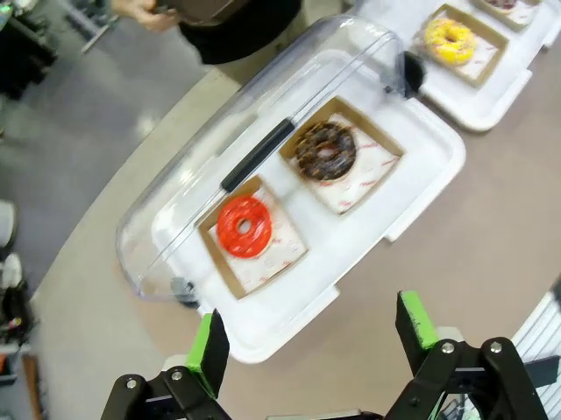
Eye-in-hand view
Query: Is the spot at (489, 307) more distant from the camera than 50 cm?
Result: nope
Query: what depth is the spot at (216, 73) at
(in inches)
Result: 65.9 in
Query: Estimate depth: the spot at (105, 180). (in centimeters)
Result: 177.2 cm
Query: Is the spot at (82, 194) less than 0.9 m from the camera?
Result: nope
